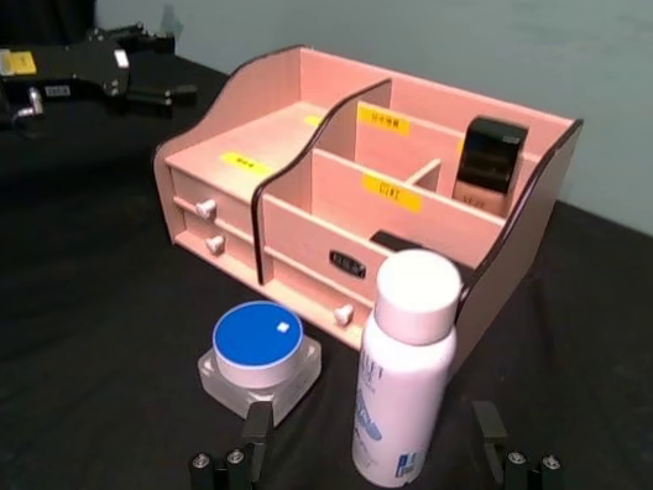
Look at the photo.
How far is the point located at (x=403, y=365) from me, looking through this camera (m)? No need to be exact.
Answer:
0.21 meters
What's the depth of point (x=256, y=103) in this frame (m)? No need to be exact.
Answer:
0.47 meters
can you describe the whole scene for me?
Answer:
a pink organizer with compartments, small drawers and yellow labels sits on a black cloth against a plain pale wall. a white bottle and a clear-based jar with a blue top stand in front of it, and a container with a black top is in one of the back compartments. black gripper fingers poke in at the bottom, and part of another robot arm shows at the upper left.
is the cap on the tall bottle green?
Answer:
no, it's white
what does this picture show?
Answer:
a pink desktop organizer on a black cloth, with a white bottle and a blue-topped jar in front of it and robot gripper parts around the edges.
